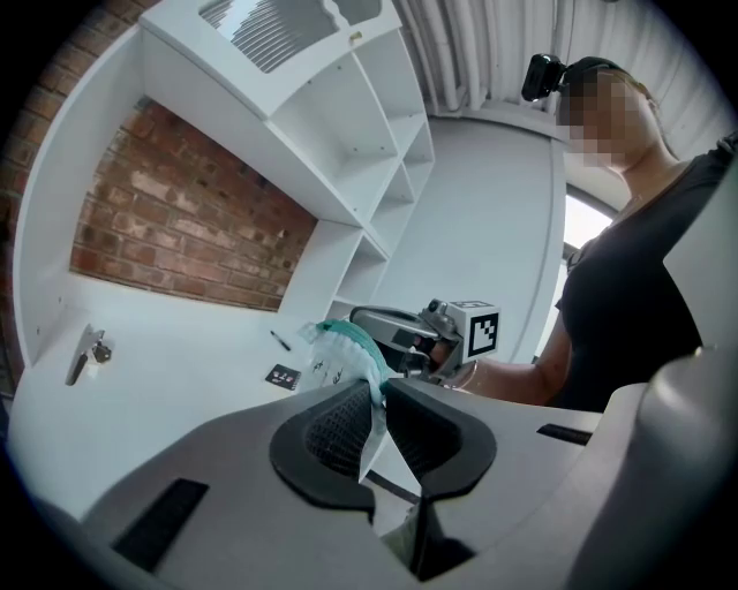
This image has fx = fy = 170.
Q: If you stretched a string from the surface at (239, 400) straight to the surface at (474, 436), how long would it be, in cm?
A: About 42.1 cm.
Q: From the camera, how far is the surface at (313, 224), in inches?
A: Maybe 29.4 in.
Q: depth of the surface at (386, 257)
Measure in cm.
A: That's 78.5 cm.
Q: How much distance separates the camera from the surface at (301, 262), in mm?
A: 647 mm or so.
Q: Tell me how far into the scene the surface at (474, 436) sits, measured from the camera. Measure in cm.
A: Somewhere near 4.5 cm.
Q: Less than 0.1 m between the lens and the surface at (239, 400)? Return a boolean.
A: false
